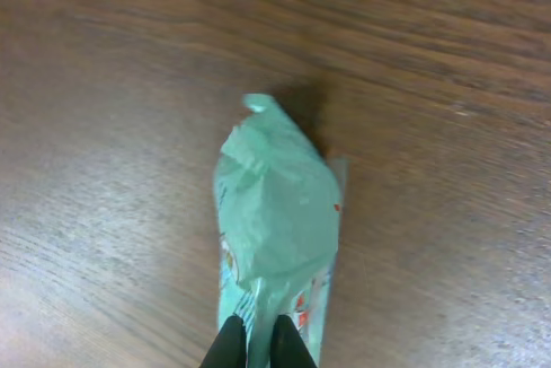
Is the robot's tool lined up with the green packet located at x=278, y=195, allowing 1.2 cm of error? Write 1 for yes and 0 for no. 0
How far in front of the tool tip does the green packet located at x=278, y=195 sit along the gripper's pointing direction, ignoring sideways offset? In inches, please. Around 1.1 in.
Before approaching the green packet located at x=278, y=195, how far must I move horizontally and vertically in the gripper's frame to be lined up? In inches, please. 0.3 in to the right and 1.1 in up.
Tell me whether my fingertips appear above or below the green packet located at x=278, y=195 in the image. Below.
